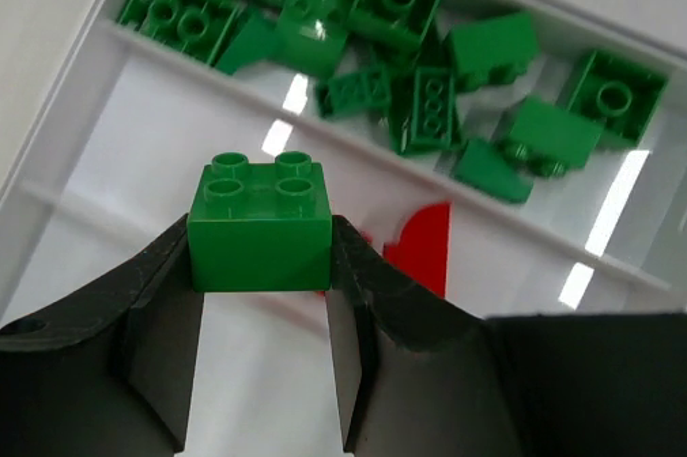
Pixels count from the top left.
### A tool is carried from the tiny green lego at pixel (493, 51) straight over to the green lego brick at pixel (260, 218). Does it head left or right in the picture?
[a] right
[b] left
b

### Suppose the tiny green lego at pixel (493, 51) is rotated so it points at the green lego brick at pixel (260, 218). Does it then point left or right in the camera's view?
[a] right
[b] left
b

